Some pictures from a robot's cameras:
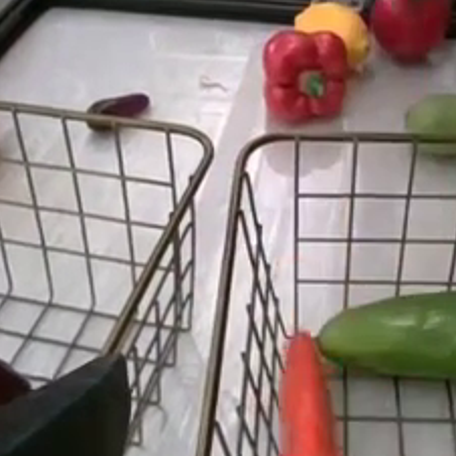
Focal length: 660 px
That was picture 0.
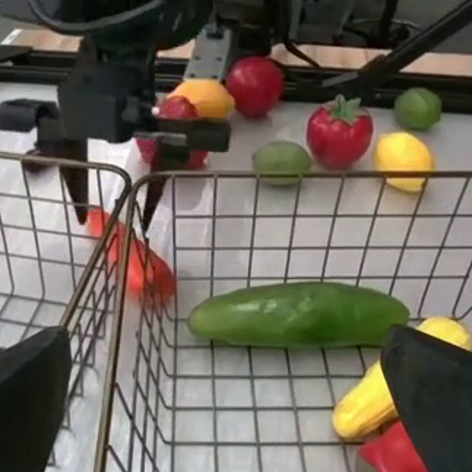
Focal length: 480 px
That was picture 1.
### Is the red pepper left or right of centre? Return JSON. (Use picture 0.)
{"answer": "right"}

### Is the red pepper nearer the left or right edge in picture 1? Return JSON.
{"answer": "right"}

